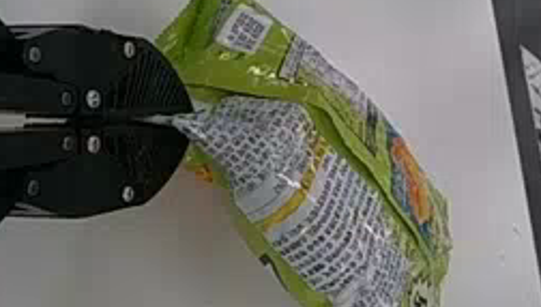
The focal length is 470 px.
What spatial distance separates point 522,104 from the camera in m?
2.31

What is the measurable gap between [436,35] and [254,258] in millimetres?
336

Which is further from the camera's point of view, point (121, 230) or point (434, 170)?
point (434, 170)

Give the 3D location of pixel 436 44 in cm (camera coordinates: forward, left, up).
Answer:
(47.6, -17.8, 11.7)

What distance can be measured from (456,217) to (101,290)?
29.2 cm

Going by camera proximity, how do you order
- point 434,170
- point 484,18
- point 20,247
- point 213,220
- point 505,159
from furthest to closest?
point 484,18, point 505,159, point 434,170, point 213,220, point 20,247

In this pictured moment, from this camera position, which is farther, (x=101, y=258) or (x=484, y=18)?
(x=484, y=18)

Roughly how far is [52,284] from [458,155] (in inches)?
13.77

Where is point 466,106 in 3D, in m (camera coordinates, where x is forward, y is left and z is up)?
(0.470, -0.208, 0.050)

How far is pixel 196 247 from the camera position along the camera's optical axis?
259 mm

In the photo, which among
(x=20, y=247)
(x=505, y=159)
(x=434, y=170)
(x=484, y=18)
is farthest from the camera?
(x=484, y=18)

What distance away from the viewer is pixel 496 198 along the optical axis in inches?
17.47

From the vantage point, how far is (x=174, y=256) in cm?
25.1

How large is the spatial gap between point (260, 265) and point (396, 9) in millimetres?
302

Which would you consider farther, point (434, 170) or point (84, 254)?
point (434, 170)

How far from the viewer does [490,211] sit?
0.43m

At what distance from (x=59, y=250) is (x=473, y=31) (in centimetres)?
50.1

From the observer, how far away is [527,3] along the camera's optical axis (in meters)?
2.87

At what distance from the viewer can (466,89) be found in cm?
48.1

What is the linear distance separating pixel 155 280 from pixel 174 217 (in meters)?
0.03

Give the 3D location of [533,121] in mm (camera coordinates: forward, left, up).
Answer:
(2332, -1408, 168)

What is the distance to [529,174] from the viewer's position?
2.10 m

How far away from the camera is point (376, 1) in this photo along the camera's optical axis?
0.44 meters
